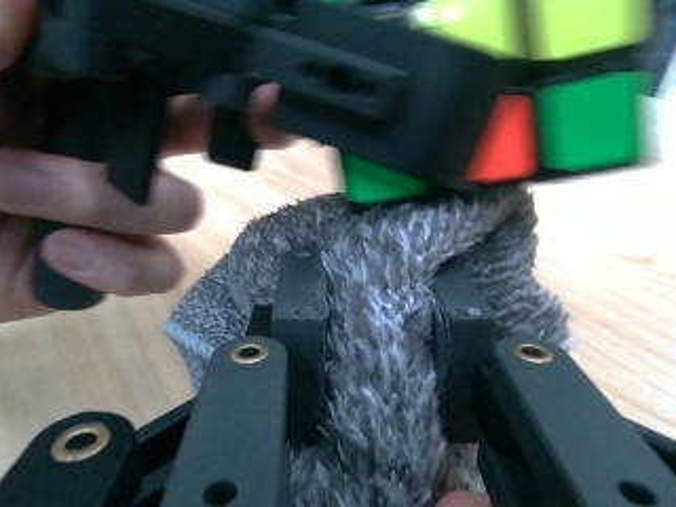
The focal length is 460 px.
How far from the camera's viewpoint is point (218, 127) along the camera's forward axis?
14.9 cm

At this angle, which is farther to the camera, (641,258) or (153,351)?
(641,258)

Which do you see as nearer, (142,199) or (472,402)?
(472,402)

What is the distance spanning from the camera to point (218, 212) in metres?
0.337

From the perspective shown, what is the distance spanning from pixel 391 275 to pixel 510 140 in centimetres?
3.2

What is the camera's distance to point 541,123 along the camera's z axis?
82 millimetres

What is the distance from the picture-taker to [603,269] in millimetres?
265

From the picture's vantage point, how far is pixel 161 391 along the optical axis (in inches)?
8.49

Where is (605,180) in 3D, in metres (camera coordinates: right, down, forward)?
(0.194, -0.053, 0.338)

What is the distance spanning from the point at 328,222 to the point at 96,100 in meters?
0.081

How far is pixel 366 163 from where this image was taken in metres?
0.092

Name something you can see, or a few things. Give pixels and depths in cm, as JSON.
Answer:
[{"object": "grey fuzzy cloth", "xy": [377, 296], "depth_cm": 8.1}, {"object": "cube", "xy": [543, 117], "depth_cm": 8.2}]

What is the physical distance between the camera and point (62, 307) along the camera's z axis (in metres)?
0.151

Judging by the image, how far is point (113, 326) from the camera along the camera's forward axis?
251 mm

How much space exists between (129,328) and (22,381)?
0.056 meters

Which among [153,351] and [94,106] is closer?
[94,106]

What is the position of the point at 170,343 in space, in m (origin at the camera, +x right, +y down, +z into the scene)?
(-0.089, 0.048, 0.240)

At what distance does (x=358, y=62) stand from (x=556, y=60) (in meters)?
0.035
